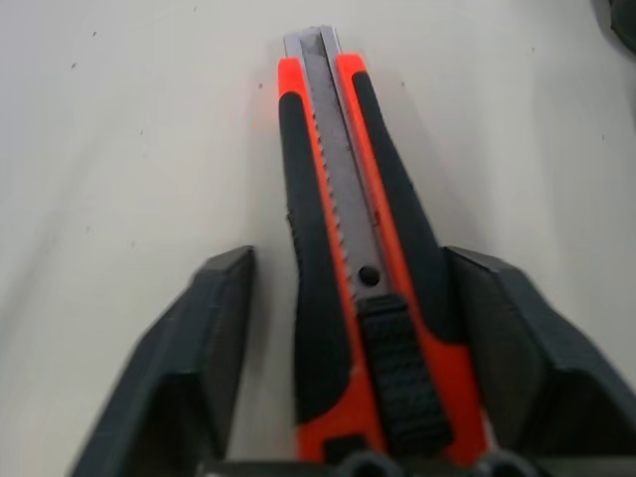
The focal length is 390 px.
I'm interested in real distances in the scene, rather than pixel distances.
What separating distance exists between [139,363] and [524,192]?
0.106 m

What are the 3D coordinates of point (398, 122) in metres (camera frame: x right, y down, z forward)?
(0.026, -0.037, 0.120)

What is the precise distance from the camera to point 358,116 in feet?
0.366

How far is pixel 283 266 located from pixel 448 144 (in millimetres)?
63

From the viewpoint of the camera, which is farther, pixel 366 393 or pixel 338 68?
pixel 338 68

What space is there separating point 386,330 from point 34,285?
91 mm

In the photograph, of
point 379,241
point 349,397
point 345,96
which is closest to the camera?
point 349,397

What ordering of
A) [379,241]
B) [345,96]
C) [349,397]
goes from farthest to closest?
[345,96], [379,241], [349,397]

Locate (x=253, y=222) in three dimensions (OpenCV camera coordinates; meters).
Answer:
(-0.016, -0.005, 0.105)

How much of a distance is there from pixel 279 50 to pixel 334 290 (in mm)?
92

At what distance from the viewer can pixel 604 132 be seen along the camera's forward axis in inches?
4.85

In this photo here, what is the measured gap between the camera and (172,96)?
0.405 feet

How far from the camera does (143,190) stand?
111 mm

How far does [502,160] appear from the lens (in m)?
0.117

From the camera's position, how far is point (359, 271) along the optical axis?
0.093 metres

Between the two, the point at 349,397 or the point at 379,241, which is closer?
the point at 349,397

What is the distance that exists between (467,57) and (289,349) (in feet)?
0.390

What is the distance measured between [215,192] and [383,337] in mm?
60

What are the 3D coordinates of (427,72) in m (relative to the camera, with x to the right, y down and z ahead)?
(0.038, -0.058, 0.134)

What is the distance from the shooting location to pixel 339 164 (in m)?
0.109

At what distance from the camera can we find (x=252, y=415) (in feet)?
0.282

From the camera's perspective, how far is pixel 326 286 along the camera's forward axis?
0.086 metres

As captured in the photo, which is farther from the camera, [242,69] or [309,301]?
[242,69]
